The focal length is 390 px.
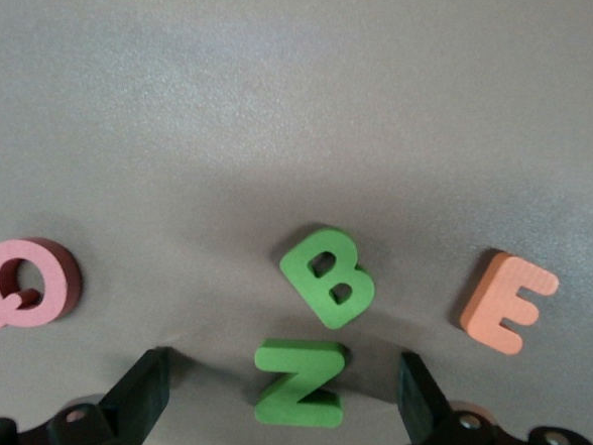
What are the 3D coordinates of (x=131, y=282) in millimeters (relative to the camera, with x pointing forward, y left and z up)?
(143, 60, -22)

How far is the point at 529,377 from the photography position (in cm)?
13.7

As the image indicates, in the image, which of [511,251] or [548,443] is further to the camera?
[511,251]

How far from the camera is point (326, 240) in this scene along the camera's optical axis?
0.128 metres

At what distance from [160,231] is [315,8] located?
0.092 meters

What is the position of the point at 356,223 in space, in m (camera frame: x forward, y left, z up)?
(0.135, -0.021, 0.000)

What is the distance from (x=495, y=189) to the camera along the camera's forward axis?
0.425 ft

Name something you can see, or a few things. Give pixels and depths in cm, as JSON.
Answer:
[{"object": "green letter", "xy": [301, 383], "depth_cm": 13.7}]

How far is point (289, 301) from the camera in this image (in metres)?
0.140

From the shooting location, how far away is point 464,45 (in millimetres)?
125

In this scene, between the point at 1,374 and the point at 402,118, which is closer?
the point at 402,118

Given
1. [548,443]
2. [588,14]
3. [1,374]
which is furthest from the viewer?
[1,374]

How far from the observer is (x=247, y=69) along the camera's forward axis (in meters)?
0.130

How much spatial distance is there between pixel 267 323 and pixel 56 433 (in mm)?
68

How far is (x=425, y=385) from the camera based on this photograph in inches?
4.83

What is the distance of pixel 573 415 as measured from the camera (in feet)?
0.451

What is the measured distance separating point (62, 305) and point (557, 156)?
177mm
